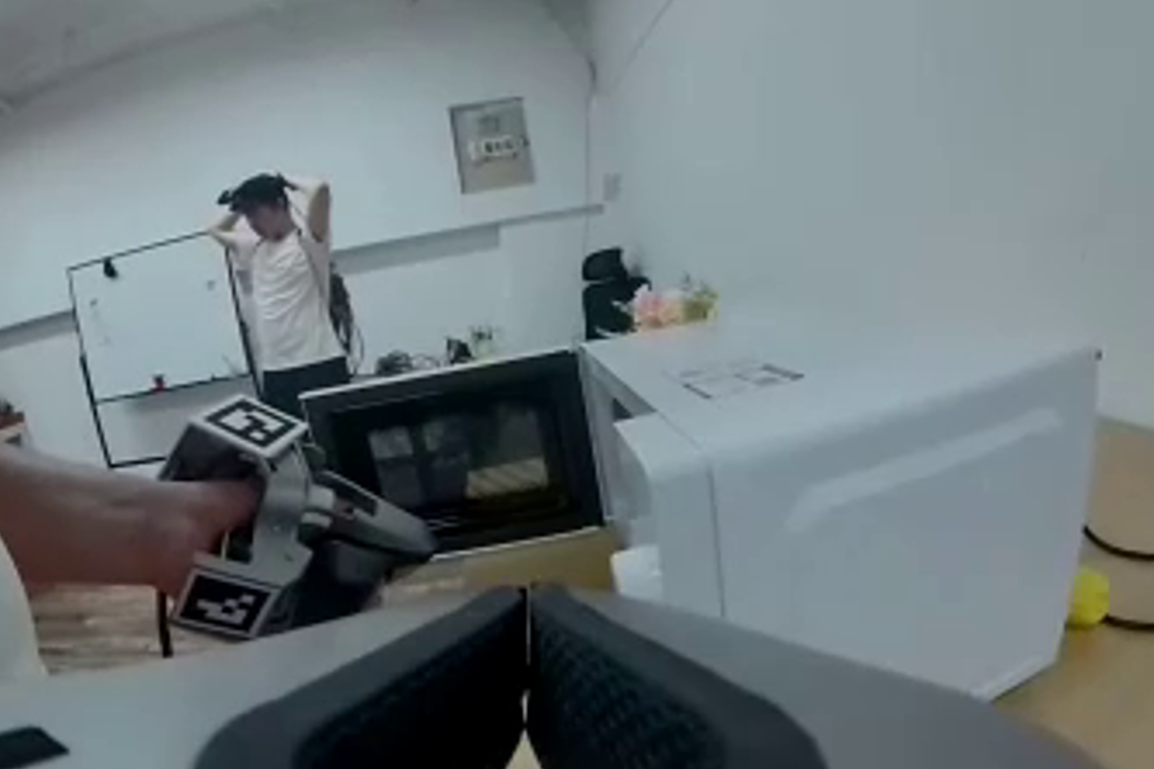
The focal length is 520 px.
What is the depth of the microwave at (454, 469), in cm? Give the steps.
Real span ≈ 22.7 cm
Opposite edges: (439, 371), (468, 549)
Apparent span = √((468 - 439)² + (549 - 371)²) = 180 px
Depth = focal length · real span / apparent span = 520 · 22.7 / 180 = 65.6 cm
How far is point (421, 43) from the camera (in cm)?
290.5
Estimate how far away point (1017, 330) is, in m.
0.767
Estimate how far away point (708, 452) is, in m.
0.221
